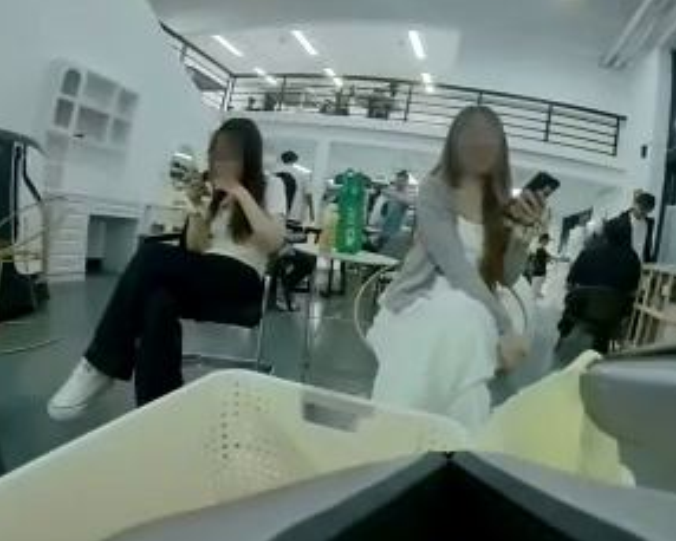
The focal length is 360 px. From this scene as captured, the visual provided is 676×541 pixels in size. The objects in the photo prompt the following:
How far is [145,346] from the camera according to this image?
42.83 inches

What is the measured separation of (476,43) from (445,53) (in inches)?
26.24

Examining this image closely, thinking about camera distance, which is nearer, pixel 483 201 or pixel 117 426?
pixel 117 426

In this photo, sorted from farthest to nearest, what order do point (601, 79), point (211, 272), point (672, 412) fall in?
1. point (601, 79)
2. point (211, 272)
3. point (672, 412)

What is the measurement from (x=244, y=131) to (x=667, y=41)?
551.6cm

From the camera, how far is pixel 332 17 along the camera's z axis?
225.93 inches

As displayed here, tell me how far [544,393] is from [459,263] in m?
0.882

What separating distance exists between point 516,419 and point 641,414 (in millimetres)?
52

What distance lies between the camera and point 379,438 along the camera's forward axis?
0.316 metres

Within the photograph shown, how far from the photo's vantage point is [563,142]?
182.57 inches

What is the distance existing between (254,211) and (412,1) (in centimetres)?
574.5

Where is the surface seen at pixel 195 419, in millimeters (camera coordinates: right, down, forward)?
(-136, 134, 320)

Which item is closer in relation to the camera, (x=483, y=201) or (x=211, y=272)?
(x=483, y=201)

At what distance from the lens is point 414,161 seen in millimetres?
5542

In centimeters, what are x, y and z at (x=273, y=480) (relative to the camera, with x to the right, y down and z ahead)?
(-7.7, 22.0, 35.5)

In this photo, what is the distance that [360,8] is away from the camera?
5.430m

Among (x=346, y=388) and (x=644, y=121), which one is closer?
(x=346, y=388)

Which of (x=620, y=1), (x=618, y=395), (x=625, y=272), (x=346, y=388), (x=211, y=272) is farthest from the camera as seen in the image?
(x=620, y=1)

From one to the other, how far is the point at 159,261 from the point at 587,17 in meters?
6.233

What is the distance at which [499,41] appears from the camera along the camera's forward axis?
4.888m

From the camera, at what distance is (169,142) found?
168.66 inches

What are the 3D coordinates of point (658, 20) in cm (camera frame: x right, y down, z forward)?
(398.3, -347.8, 289.2)

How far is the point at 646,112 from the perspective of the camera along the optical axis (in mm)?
3513
